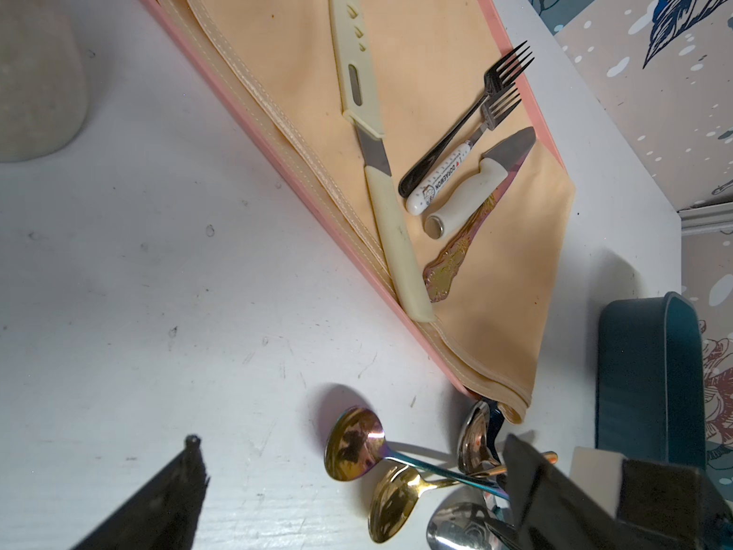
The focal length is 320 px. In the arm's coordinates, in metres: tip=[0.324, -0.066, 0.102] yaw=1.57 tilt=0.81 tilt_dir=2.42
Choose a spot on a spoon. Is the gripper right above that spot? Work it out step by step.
Spoon: pixel (358, 449)
Where the gripper would land: (259, 394)
Gap right in the image: about 0.051 m
Gap up in the image: about -0.031 m
Image right, in the arm's axes = (cos(yaw), sin(yaw)) = (cos(1.57), sin(1.57)) = (0.001, 1.000)
Image up, in the arm's axes = (-sin(yaw), cos(yaw)) = (-1.000, 0.001)
Move = gap right * image right + gap up * image up = 0.051 * (0.001, 1.000) + (-0.031) * (-1.000, 0.001) = (0.031, 0.051) m
New position = tip + move = (0.324, -0.066) + (0.031, 0.051) = (0.355, -0.015) m
Distance to move = sqrt(0.031^2 + 0.051^2) = 0.060 m
Lined up (within 0.02 m)? 0.060 >= 0.02, so no
